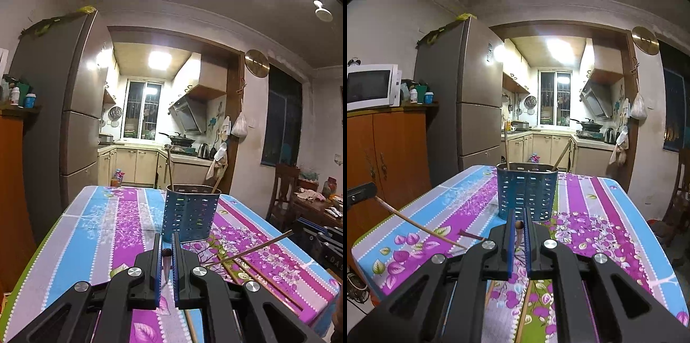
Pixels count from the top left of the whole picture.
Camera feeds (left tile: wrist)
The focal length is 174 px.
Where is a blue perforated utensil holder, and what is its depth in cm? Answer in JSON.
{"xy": [190, 214], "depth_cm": 42.8}
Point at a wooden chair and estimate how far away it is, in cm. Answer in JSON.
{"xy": [283, 191], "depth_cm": 183.8}
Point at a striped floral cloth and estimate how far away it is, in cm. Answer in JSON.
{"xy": [99, 234], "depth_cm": 43.5}
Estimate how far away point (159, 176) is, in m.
2.782
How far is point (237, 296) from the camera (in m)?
0.065
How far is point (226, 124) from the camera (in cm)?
164.6
